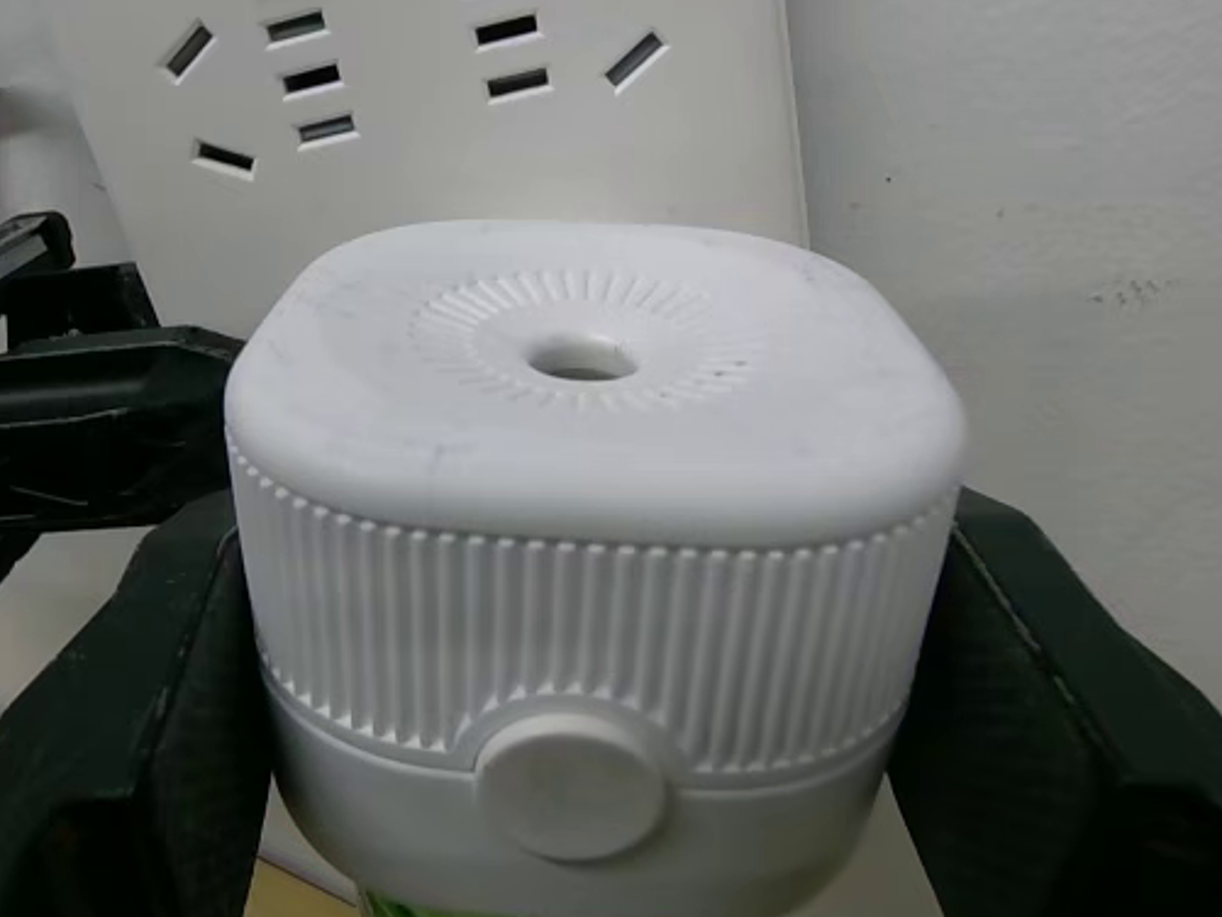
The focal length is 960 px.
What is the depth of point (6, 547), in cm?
14.4
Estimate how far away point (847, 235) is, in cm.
15.4
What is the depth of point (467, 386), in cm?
7.0
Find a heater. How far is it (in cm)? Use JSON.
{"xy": [589, 569], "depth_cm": 6.1}
